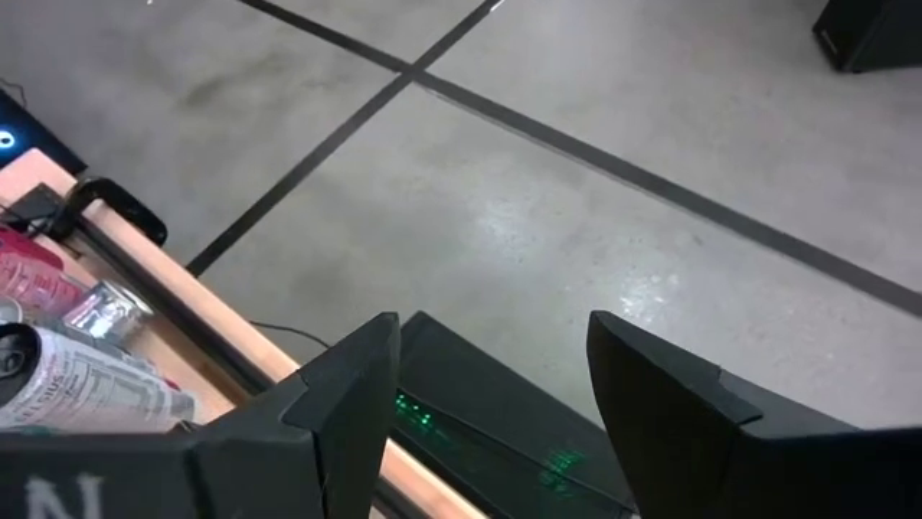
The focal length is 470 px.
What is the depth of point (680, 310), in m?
1.28
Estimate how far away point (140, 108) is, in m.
1.99
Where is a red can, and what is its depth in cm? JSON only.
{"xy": [36, 283], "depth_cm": 39.4}
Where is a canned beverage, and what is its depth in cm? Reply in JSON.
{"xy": [110, 312], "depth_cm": 39.9}
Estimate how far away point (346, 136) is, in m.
1.76
